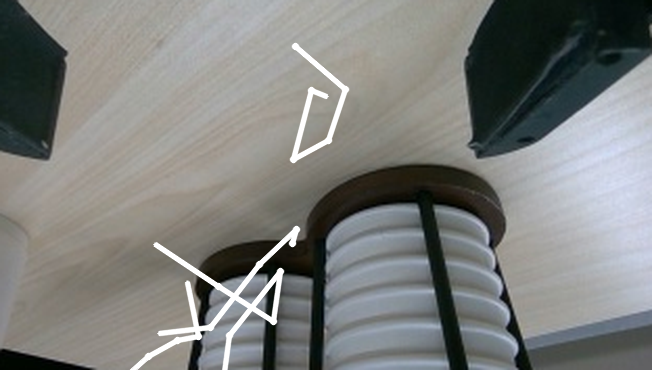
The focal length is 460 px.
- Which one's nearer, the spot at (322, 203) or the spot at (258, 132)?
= spot at (258, 132)
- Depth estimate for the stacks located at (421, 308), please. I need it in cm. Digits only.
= 18.7
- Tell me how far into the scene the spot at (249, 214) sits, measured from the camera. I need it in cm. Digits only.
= 24.7
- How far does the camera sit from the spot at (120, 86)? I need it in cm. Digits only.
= 17.5
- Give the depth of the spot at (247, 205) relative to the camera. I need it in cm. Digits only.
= 24.1
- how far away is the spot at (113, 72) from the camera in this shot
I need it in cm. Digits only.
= 16.9
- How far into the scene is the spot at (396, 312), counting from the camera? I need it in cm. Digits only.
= 18.9
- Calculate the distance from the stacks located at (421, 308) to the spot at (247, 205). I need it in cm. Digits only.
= 10.4
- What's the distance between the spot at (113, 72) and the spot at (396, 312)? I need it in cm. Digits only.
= 14.7
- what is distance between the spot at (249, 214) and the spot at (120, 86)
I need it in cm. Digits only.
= 10.0
